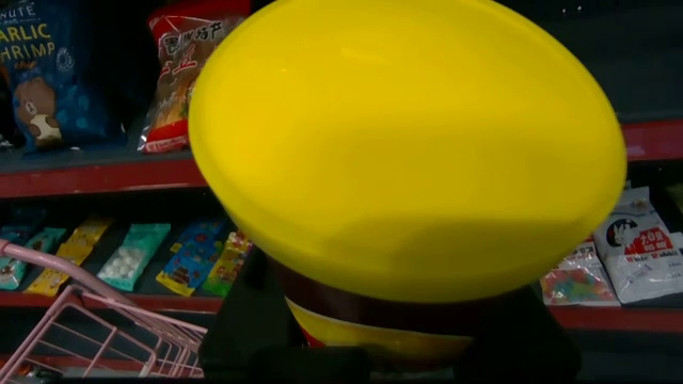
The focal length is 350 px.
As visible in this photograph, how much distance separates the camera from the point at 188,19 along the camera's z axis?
1.746 ft

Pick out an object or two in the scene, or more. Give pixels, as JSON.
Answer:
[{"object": "pink wire cart", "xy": [96, 331]}]

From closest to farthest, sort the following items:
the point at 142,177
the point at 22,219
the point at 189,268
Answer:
the point at 142,177 → the point at 189,268 → the point at 22,219

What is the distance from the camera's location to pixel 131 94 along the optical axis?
0.666 metres

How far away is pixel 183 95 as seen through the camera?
0.498 metres

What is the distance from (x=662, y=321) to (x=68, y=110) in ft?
3.588

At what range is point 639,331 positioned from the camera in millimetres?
635

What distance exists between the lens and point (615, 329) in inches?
24.90

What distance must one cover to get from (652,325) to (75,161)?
1.033m

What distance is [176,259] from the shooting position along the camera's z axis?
867mm

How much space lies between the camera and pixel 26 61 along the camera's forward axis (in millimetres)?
583

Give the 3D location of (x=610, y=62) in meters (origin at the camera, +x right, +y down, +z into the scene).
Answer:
(0.343, -0.180, 0.448)

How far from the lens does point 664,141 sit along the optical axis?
0.356m

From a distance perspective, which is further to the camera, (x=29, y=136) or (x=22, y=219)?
(x=22, y=219)

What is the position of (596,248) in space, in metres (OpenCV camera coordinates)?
(0.485, 0.093, 0.674)

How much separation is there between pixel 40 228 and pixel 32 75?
742mm

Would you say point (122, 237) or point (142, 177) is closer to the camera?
point (142, 177)

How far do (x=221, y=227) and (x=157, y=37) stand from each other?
50.6 cm
